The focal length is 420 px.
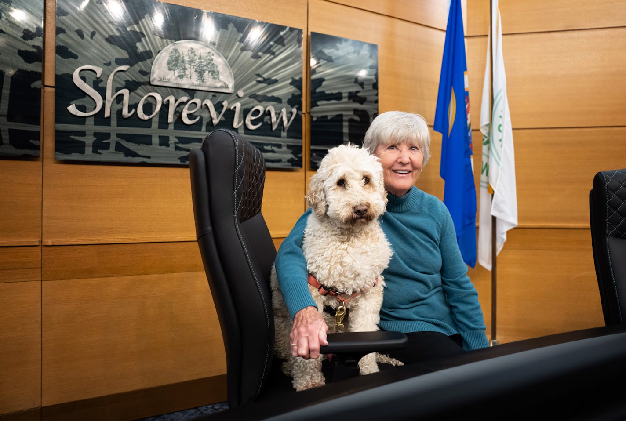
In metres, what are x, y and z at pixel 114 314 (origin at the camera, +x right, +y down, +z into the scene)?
(-1.10, 0.58, 2.33)

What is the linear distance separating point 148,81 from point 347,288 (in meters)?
1.82

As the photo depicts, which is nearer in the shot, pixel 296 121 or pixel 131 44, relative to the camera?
pixel 131 44

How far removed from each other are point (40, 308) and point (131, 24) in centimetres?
158

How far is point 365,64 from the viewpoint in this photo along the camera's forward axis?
295 centimetres

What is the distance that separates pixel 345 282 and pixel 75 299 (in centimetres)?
175

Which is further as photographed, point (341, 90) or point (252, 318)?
point (341, 90)

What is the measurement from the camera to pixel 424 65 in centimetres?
326

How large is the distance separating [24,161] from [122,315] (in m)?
0.95

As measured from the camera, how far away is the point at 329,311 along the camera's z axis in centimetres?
124

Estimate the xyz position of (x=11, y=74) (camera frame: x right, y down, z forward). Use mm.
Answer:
(-1468, -665, 2053)

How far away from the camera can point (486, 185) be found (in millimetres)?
3064

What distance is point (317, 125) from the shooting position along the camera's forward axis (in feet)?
9.29

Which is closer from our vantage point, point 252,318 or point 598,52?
point 252,318

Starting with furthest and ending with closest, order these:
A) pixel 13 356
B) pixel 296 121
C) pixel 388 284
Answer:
pixel 296 121 > pixel 13 356 > pixel 388 284

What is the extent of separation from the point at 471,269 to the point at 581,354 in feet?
8.35

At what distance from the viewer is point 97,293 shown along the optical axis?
2.29 meters

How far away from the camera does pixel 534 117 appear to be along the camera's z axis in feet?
10.8

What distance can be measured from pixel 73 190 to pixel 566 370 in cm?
230

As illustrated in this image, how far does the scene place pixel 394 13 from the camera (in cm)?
311

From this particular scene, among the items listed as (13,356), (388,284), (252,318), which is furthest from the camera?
(13,356)

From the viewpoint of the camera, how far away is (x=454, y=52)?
299 centimetres

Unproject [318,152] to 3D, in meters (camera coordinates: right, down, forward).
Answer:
(0.04, -0.39, 2.85)
